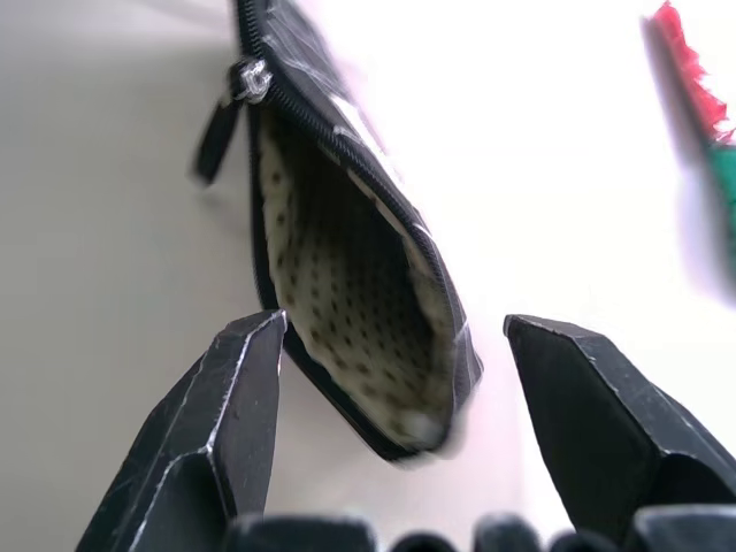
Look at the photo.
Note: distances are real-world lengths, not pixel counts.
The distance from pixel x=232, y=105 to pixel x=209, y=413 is 12.1 centimeters.
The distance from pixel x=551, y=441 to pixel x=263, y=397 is 5.3 centimeters.
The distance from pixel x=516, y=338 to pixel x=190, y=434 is 7.1 centimeters.
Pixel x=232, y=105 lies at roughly 15.3 centimeters from the camera.
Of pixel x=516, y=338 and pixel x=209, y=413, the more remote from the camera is pixel x=516, y=338.
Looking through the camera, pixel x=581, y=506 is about 7.2 centimeters away.
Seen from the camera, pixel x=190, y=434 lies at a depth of 6.0 centimeters.
